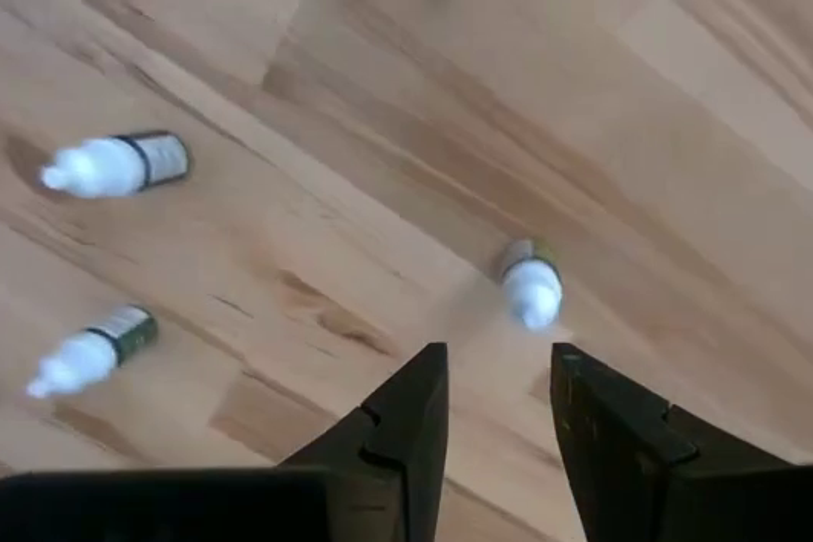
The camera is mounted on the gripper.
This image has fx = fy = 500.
Input: depth of the white cap at 83,362
Answer in centimetres. Say it as you would aloud.
Output: Seventeen centimetres.
Input: Is the white-capped bottle at 532,280 found on the right side of the jaws from the camera's view? True or false?
Output: True.
Input: up or down, tool frame, gripper line to the white cap at 83,362, how far
Answer in centimetres. Say it as you would aloud.
Output: Three centimetres down.
